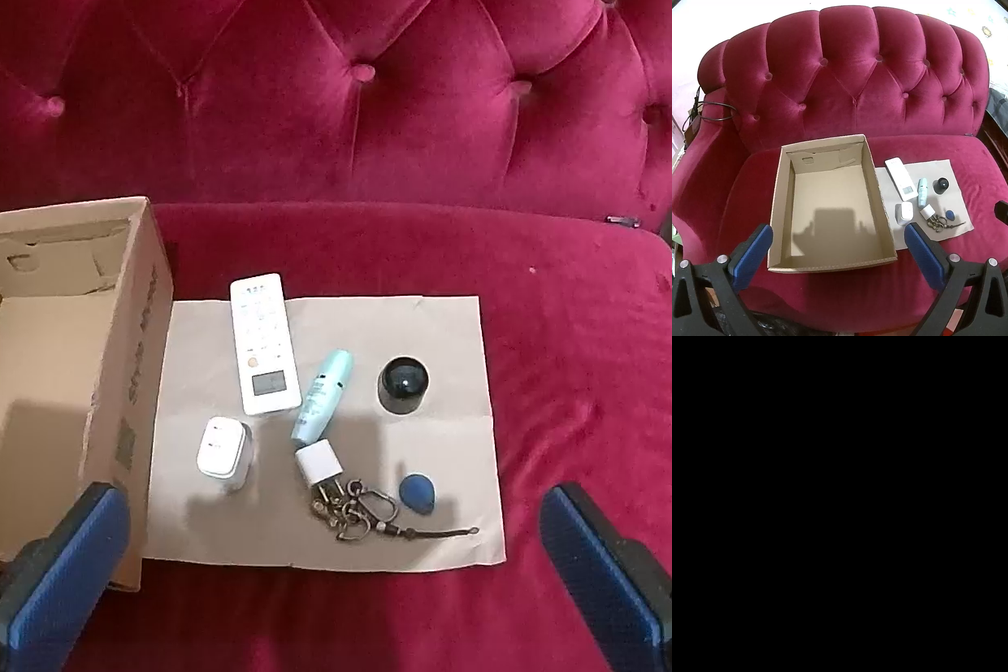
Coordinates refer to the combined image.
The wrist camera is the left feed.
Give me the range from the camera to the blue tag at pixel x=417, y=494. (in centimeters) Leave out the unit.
37.8
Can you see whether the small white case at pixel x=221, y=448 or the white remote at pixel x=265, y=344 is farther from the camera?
white remote
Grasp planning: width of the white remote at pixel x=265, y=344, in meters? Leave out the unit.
0.049
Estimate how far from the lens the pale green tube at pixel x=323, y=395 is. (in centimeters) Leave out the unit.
39.9
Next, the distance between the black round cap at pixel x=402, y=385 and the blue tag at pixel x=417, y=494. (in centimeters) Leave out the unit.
8.8
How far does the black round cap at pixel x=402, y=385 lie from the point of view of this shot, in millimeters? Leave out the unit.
390
